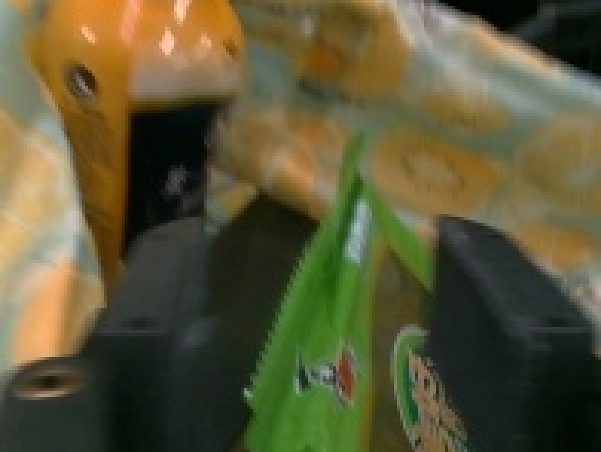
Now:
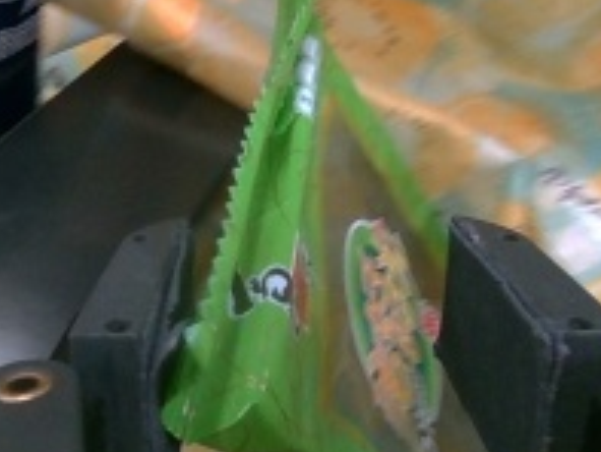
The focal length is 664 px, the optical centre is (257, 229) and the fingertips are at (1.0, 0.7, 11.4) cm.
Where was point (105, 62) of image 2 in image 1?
[250, 209]
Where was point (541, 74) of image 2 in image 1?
[580, 204]
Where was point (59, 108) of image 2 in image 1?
[217, 242]
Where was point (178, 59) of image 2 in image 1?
[301, 205]
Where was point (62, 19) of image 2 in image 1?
[219, 177]
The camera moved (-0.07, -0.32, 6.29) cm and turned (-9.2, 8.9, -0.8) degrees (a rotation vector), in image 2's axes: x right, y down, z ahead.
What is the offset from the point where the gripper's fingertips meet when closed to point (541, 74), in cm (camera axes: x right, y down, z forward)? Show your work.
In image 1: (580, 204)
Lens distortion: small
With the camera's turn undone = (580, 204) rotated by (9.2, -8.9, 0.8) degrees = (466, 104)
Disparity in x = 466 - 541 = -75 px
Pixels from centre = 466 - 257 = 209 px
Depth = (focal length × move right - pixels from centre × move ahead) / disparity = (664 × (-0.07) - 209 × 6.29) / (-75) = (-46.48 - 1314.61) / (-75) = -1361.09 / (-75) = 18.1 cm
Right of the camera = (x - centre x) × depth / focal length = (541 - 257) × 18.1 / 664 = 7.7 cm
Down from the camera = (y - centre y) × depth / focal length = (74 - 229) × 18.1 / 664 = -4.2 cm
From the fingertips = (right, down, depth) - fingertips = (7.7, -4.2, 18.1) - (1.0, 0.7, 11.4) = (6.7, -4.9, 6.7) cm
Between the fingers? no
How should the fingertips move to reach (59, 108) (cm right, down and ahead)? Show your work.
In image 1: (217, 242)
Lens distortion: small
With the camera's turn undone = (217, 242) rotated by (9.2, -8.9, 0.8) degrees = (111, 132)
Disparity in x = 111 - 59 = 52 px
Pixels from centre = 111 - 257 = -146 px
Depth = (focal length × move right - pixels from centre × move ahead) / disparity = (664 × (-0.07) - (-146) × 6.29) / 52 = (-46.48 - (-918.34)) / 52 = 871.86 / 52 = 16.8 cm
Right of the camera = (x - centre x) × depth / focal length = (59 - 257) × 16.8 / 664 = -5.0 cm
Down from the camera = (y - centre y) × depth / focal length = (108 - 229) × 16.8 / 664 = -3.1 cm
From the fingertips = (right, down, depth) - fingertips = (-5.0, -3.1, 16.8) - (1.0, 0.7, 11.4) = (-6.0, -3.8, 5.4) cm
Between the fingers? no
